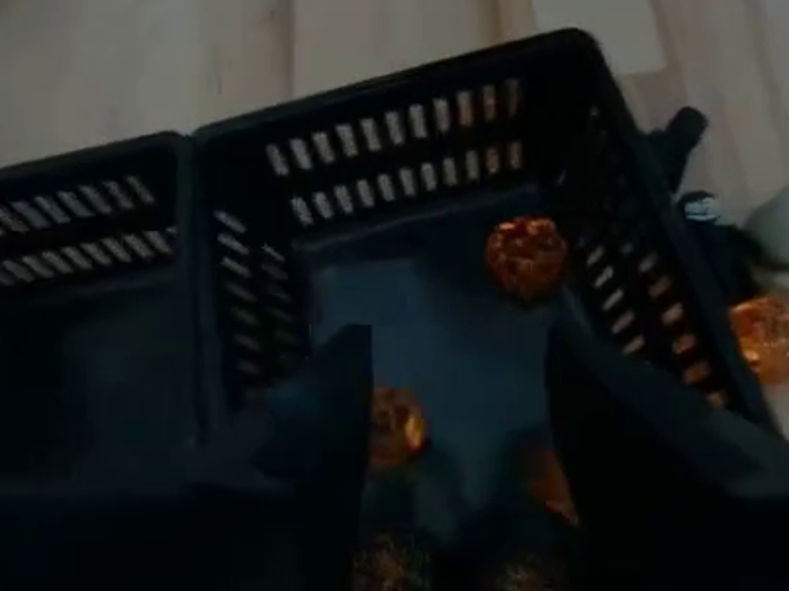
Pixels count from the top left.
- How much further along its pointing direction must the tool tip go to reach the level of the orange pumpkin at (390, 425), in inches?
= 2.1
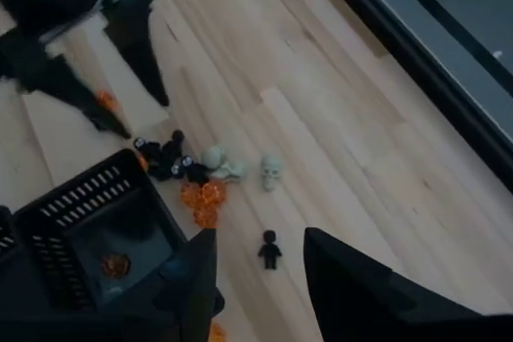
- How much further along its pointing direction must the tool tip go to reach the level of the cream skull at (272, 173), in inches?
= 8.3
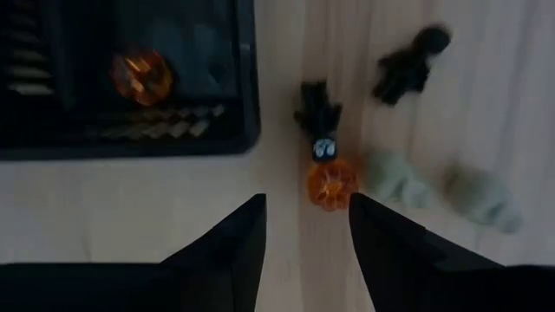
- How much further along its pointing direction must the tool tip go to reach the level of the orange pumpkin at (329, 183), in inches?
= 0.8
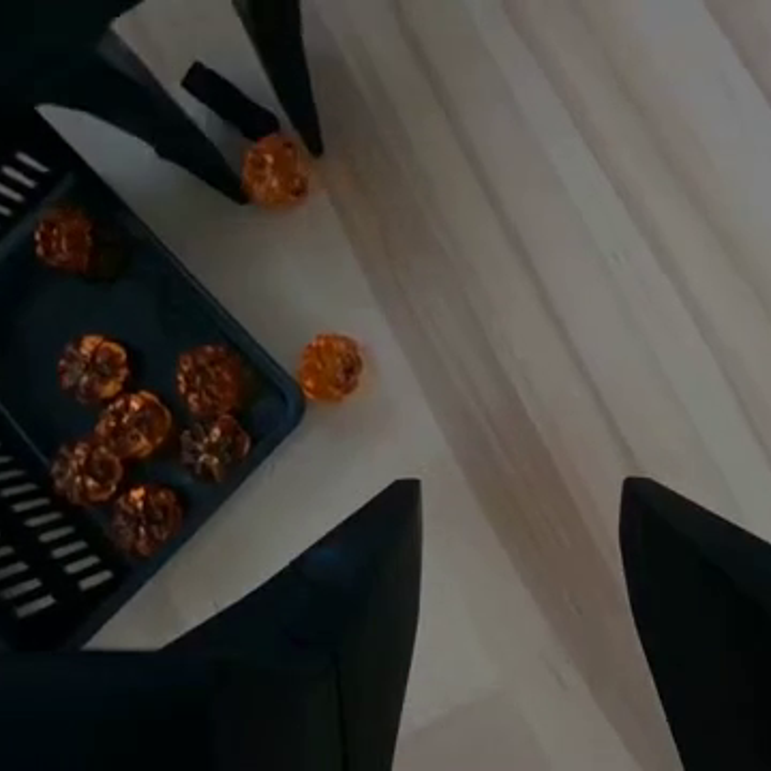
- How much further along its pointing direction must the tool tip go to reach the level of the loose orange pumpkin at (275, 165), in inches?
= 6.1
